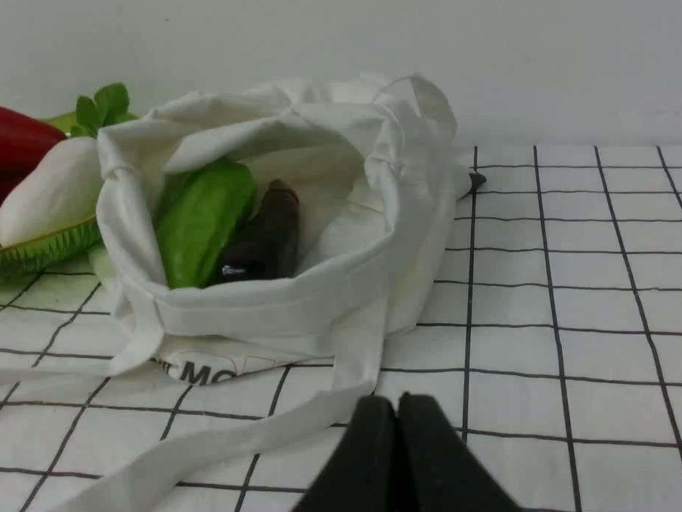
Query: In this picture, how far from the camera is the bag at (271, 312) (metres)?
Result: 0.33 m
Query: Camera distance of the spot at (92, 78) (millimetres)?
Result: 617 mm
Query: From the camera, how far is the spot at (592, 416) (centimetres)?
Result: 32 cm
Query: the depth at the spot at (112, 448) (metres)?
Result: 0.33 m
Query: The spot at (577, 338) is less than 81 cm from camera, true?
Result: yes
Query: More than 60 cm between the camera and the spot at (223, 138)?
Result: no
